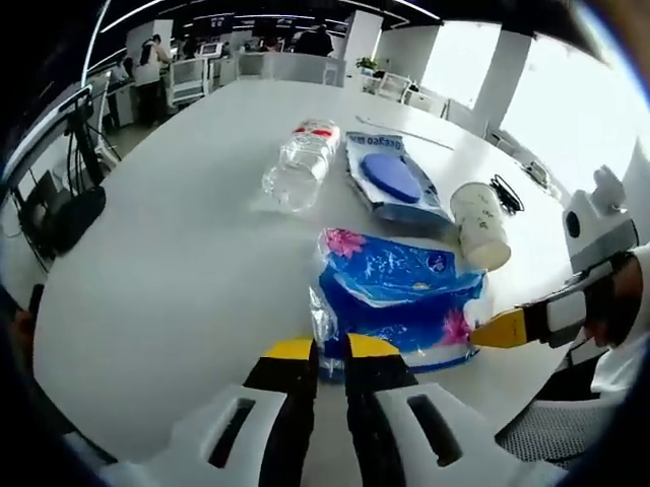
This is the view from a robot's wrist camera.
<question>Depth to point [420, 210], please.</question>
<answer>It's about 19.1 centimeters away.</answer>
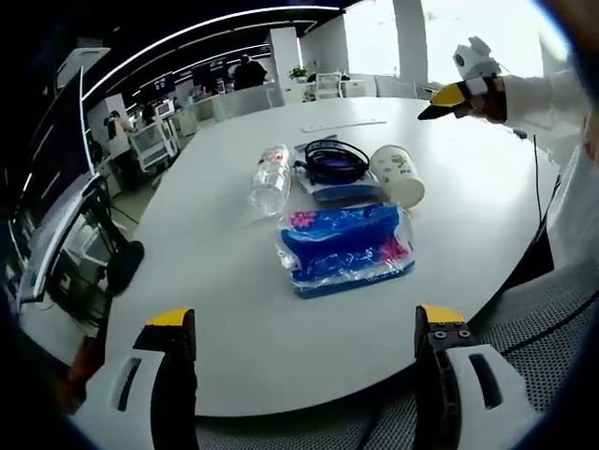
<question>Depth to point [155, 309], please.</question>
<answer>It's about 17.4 centimeters away.</answer>
